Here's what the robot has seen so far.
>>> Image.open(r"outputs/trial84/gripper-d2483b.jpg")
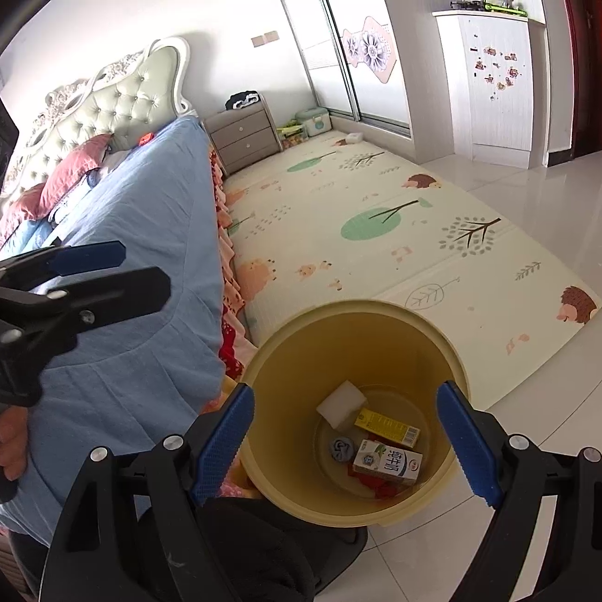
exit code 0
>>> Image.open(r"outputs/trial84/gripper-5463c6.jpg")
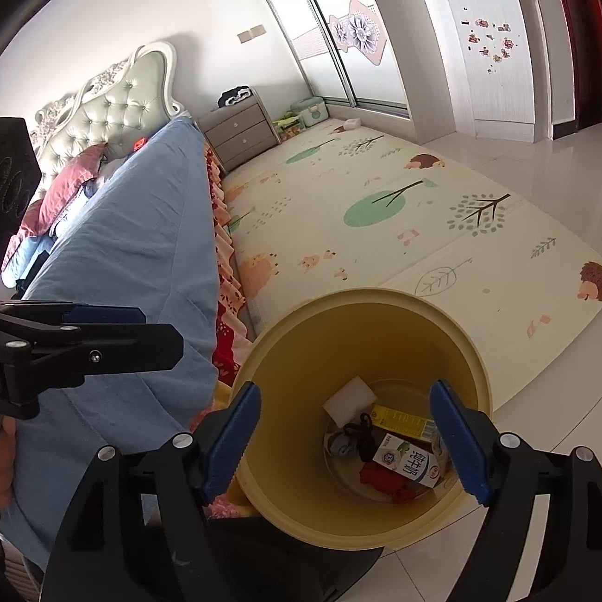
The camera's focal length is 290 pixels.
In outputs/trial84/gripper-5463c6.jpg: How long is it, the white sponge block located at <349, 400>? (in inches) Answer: 3.3 inches end to end.
